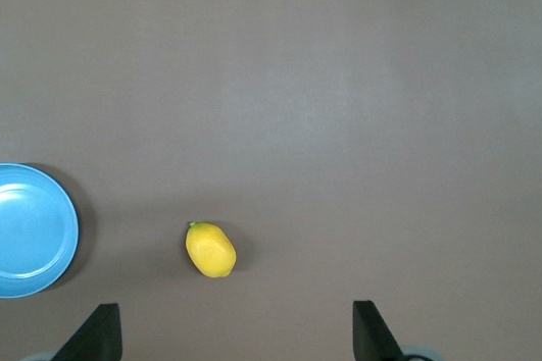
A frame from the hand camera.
Question: How far ahead of your fingertips is the lemon, counting only the way the gripper faces?
(A) 15 inches
(B) 4 inches
(C) 8 inches
Answer: A

Question: Where does the lemon sit, left or right, with respect to the gripper?
(A) right
(B) left
Answer: B

